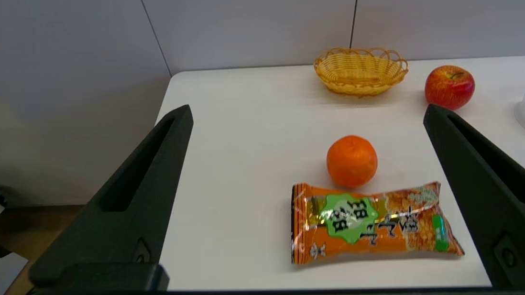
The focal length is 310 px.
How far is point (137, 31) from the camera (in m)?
0.618
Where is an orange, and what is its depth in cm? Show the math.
Location: (352, 154)
Edges: (328, 173), (374, 150)
Span in the image = √((374 − 328)² + (173 − 150)²) = 51 px
Actual span ≈ 7.4 cm
Distance = focal length × actual span ÷ span in the image = 310 × 7.4 ÷ 51 = 45.0 cm
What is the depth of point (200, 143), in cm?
55.5
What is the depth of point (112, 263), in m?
0.060
